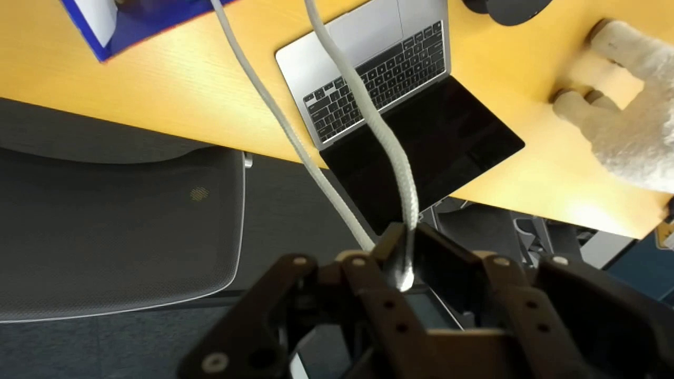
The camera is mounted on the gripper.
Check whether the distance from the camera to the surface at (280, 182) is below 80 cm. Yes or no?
No.
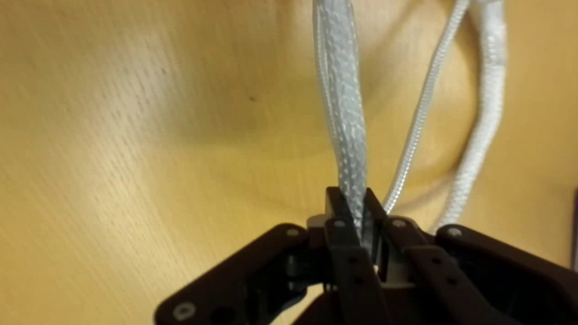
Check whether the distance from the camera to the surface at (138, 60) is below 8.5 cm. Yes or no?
No.
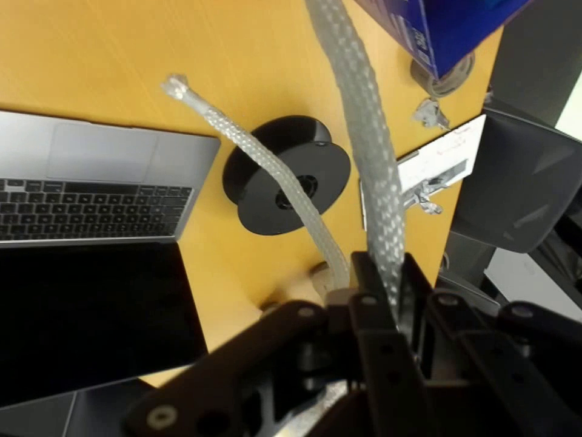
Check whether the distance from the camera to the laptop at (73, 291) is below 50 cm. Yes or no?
No.
